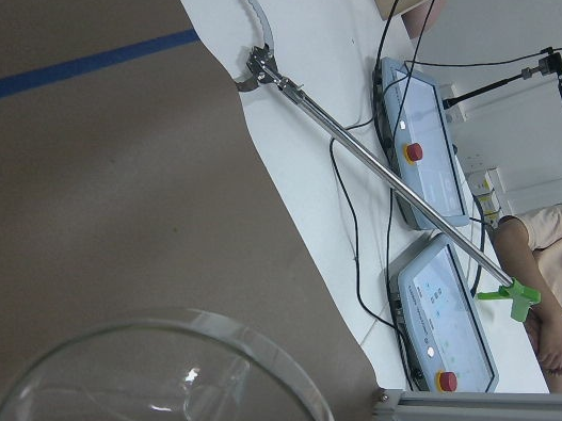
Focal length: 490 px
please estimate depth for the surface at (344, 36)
31.6 in
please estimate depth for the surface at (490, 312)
39.9 in
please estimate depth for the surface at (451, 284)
33.2 in
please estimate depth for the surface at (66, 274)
11.3 in
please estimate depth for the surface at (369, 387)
18.3 in
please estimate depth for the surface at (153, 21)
14.8 in
